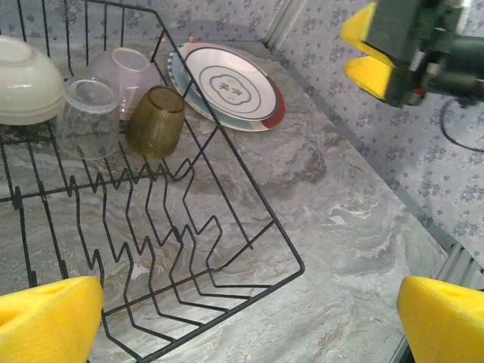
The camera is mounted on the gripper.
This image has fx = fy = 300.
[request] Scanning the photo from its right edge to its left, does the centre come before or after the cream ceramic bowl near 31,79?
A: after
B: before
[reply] B
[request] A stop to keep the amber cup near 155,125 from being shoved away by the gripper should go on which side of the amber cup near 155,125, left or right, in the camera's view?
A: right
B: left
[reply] B
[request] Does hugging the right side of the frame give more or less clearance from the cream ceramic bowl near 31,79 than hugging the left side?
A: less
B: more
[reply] B
